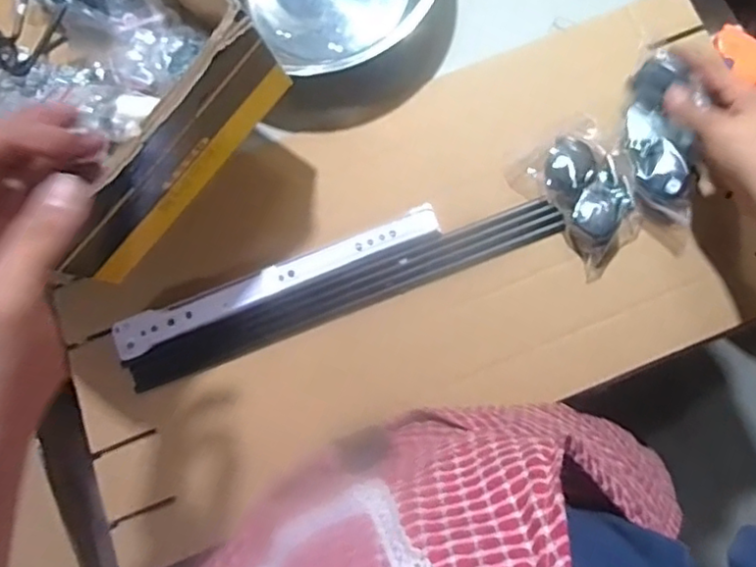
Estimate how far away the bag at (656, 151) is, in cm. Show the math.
Endpoints: (661, 48), (675, 254)
Real size ≈ 18.1 cm
Apparent size = √((675 - 661)² + (254 - 48)²) = 206 px
Focal length ≈ 610 px
Distance = focal length × real size / apparent size = 610 × 18.1 / 206 = 53.6 cm
